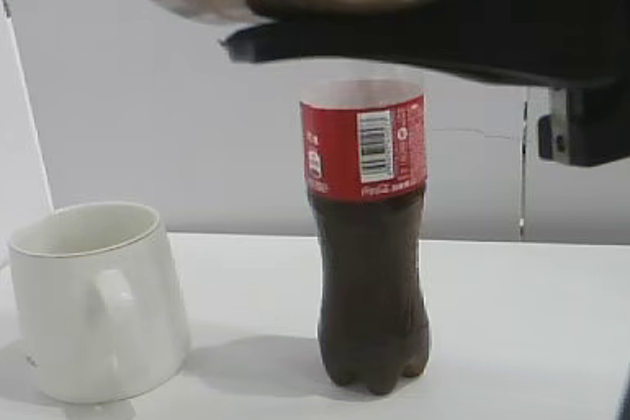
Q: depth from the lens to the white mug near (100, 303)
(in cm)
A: Roughly 41 cm
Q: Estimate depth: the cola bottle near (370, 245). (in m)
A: Roughly 0.40 m
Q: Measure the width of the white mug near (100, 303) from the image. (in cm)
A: Roughly 8 cm
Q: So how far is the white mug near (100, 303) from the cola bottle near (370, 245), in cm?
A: Roughly 14 cm
